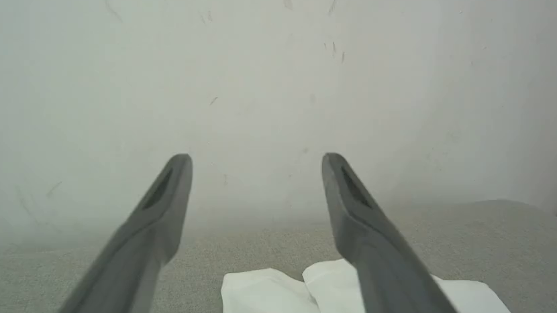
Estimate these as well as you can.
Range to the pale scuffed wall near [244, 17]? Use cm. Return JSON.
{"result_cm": 38}
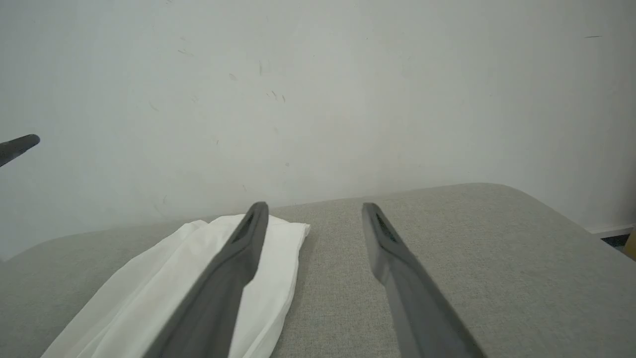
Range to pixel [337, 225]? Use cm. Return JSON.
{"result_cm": 38}
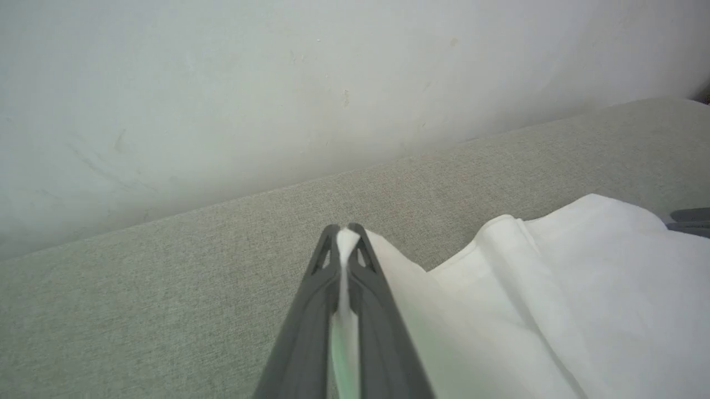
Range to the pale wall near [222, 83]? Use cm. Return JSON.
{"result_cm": 24}
